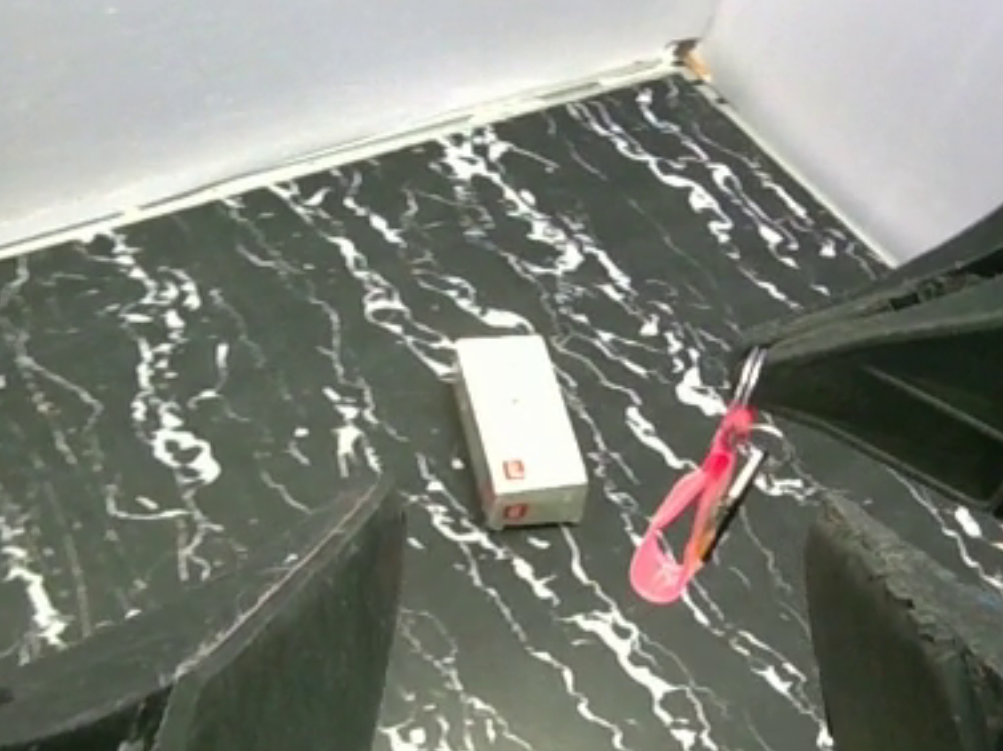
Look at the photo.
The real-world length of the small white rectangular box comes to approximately 117 mm.
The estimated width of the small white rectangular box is 59 mm.
